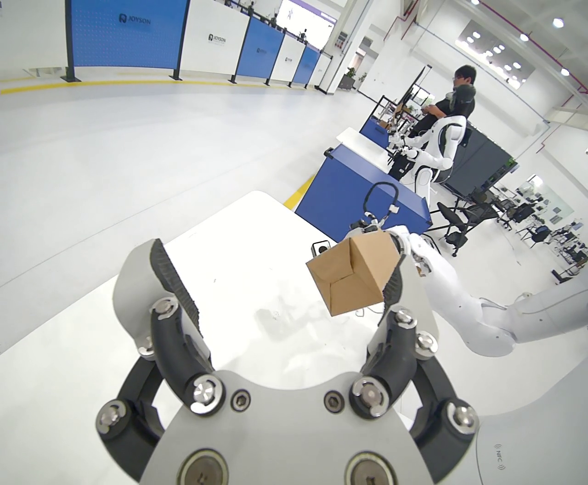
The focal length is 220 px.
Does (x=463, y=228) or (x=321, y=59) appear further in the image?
(x=321, y=59)

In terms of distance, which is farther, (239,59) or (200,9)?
(239,59)

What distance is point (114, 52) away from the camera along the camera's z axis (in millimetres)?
2151

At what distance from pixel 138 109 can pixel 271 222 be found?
2403mm

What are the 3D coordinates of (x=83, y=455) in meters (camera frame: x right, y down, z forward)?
(-0.275, 0.281, 0.257)

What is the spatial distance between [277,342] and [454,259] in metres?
3.37

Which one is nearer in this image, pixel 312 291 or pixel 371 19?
pixel 312 291

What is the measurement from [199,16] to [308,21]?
13.529 feet

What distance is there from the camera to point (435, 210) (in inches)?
149.22

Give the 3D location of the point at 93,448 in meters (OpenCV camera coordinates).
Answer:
(-0.266, 0.276, 0.268)

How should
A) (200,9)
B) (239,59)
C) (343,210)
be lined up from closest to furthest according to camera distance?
1. (343,210)
2. (200,9)
3. (239,59)

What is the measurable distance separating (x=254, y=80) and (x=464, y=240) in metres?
5.25

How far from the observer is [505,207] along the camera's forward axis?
5.10 metres

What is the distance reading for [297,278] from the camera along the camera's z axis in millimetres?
636

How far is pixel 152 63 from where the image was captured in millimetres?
2595

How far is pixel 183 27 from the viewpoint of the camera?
2.60 metres

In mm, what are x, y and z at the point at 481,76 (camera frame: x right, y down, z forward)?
(4902, -4306, 4990)

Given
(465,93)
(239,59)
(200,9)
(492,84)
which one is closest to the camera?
(465,93)

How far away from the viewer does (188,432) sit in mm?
50

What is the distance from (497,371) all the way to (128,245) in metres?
3.10

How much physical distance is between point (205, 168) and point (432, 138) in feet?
7.09

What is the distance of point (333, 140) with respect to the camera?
4.27 meters

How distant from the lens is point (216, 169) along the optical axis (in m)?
2.02
